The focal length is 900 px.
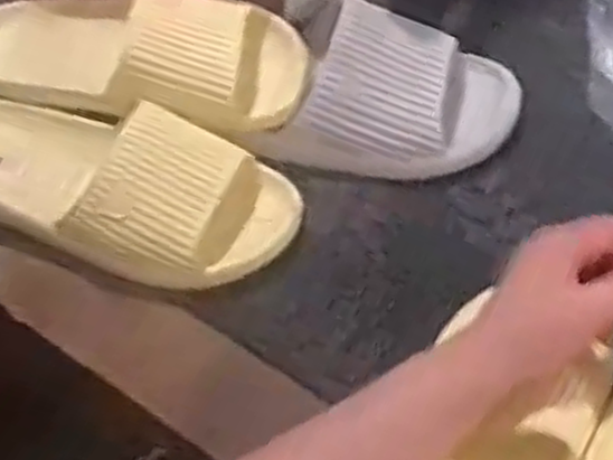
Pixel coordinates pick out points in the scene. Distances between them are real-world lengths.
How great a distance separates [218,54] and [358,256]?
166mm

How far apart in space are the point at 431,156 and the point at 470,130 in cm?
3.5

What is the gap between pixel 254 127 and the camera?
0.613 metres

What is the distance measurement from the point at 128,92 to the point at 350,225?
0.558 ft

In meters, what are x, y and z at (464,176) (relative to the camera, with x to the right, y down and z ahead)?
(0.114, -0.039, 0.643)

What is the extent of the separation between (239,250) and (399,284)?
0.110 metres

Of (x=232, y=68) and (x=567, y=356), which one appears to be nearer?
(x=567, y=356)

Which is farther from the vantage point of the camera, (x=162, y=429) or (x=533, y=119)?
(x=533, y=119)

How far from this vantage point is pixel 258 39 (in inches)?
25.47

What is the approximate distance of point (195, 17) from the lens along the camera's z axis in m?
0.617

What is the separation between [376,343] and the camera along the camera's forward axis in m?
0.604

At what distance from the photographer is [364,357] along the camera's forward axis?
600 millimetres

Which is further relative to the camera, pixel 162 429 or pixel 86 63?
pixel 86 63

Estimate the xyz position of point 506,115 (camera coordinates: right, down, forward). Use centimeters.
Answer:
(14.5, -8.3, 63.9)

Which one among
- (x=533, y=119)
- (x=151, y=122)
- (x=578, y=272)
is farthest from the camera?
(x=533, y=119)

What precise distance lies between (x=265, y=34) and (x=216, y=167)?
120 millimetres

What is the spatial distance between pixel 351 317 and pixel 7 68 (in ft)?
0.990

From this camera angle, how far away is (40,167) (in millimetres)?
656

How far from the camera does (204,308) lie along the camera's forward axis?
0.600 metres

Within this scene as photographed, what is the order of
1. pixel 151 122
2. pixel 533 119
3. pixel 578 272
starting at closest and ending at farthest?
pixel 578 272
pixel 151 122
pixel 533 119

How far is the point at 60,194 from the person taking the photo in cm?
65.3

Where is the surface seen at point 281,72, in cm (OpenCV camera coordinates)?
(-1.8, -11.6, 66.8)

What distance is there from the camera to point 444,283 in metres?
0.618
